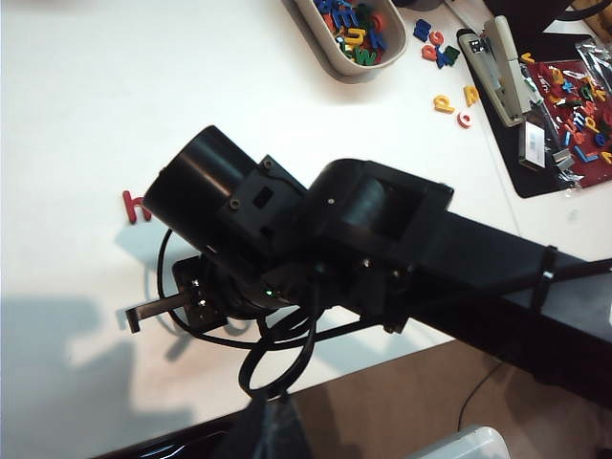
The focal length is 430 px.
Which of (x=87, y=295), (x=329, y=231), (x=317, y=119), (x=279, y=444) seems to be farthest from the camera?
(x=317, y=119)

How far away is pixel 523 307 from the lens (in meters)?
0.168

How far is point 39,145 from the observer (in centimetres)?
40.5

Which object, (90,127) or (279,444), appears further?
(90,127)

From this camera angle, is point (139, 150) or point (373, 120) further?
point (373, 120)

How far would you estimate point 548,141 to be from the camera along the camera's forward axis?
0.688 metres

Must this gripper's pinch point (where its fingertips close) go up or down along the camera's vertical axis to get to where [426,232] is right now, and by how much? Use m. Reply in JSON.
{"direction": "up", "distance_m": 0.037}

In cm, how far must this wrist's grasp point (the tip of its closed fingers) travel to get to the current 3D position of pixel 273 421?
0.8

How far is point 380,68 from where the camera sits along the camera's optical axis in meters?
0.545

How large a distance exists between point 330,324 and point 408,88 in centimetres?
35.7

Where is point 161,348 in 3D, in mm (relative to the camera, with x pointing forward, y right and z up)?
(398, -140, -108)

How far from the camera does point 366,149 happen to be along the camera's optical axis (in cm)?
55.7

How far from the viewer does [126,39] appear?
468 millimetres

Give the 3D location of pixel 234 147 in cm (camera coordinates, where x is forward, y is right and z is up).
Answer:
(23.8, -4.3, 4.5)

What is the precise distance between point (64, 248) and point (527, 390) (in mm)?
1574

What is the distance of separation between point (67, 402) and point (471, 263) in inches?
13.70

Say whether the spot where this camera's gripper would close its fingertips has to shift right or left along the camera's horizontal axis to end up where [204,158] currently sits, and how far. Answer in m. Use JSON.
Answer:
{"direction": "left", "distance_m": 0.046}

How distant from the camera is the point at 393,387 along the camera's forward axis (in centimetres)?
132.7

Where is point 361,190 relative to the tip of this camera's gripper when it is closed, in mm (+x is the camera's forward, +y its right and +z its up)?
(94, 30, 55)

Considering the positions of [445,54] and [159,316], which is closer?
[159,316]

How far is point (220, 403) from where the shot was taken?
0.405 m

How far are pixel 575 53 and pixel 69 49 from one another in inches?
32.28

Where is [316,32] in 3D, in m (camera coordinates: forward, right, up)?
(0.549, 0.004, 0.250)

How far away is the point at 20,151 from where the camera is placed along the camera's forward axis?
1.303 ft

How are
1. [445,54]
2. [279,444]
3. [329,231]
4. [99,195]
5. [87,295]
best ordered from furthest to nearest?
[445,54], [99,195], [87,295], [329,231], [279,444]

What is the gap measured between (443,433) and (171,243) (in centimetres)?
123.2

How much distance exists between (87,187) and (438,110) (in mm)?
467
